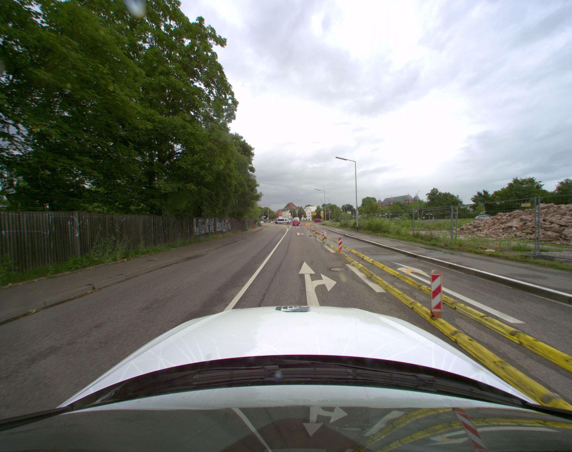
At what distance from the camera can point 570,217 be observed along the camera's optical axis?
36.3 feet

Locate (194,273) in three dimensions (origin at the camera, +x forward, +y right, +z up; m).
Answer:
(6.29, -2.81, -1.42)

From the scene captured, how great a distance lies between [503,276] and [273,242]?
1121 centimetres

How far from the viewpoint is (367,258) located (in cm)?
802

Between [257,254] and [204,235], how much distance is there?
9386mm

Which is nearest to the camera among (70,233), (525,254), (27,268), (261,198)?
(27,268)

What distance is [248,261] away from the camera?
773cm

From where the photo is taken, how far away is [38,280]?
554 cm

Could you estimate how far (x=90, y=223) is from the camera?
325 inches

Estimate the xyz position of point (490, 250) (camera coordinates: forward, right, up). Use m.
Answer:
(8.05, 7.55, -0.96)

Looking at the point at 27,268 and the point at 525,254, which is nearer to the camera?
the point at 27,268

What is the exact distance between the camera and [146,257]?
891cm

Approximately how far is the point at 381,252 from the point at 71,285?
10.4 metres

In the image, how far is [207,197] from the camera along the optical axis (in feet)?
46.0

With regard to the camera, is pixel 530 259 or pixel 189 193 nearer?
pixel 530 259

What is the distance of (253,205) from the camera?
27.8 metres

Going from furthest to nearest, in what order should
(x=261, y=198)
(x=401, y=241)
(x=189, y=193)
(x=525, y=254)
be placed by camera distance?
(x=261, y=198)
(x=401, y=241)
(x=189, y=193)
(x=525, y=254)

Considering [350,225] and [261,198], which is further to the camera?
[350,225]

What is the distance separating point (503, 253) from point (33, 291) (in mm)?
13452

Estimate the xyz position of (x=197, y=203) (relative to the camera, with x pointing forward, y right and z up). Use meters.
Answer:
(16.80, -7.29, 1.67)

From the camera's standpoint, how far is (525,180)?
227 feet

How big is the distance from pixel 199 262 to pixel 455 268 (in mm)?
8450

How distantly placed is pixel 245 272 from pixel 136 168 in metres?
7.25
